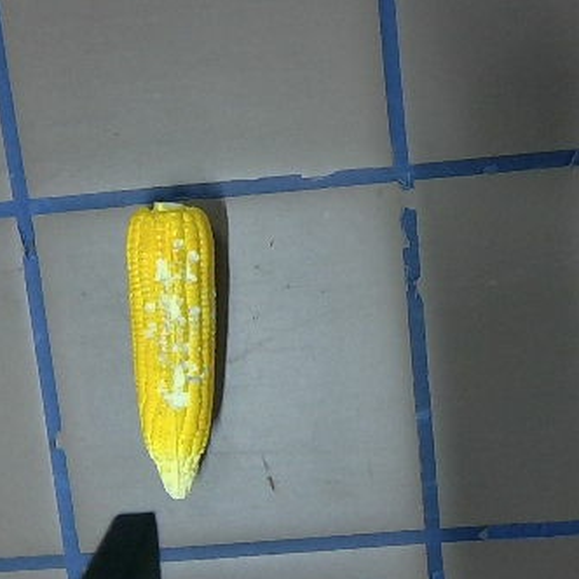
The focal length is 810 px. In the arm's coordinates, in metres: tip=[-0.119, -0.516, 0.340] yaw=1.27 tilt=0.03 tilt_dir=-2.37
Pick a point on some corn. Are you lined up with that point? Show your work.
Corn: pixel (170, 252)
Going straight down, the gripper lands at: (375, 276)
Gap right in the picture ~ -0.117 m
Gap up in the picture ~ 0.022 m
Picture right, in the arm's axes = (cos(yaw), sin(yaw)) = (cos(1.27), sin(1.27)) = (0.296, 0.955)
Picture up, in the arm's axes = (-sin(yaw), cos(yaw)) = (-0.955, 0.296)
Move = gap right * picture right + gap up * picture up = -0.117 * (0.296, 0.955) + 0.022 * (-0.955, 0.296) = (-0.056, -0.105) m
Goal = tip + move = (-0.119, -0.516) + (-0.056, -0.105) = (-0.175, -0.621) m
Length of the move = sqrt((-0.056)**2 + (-0.105)**2) = 0.119 m
Lined up (within 0.02 m)? 0.119 >= 0.02, so no
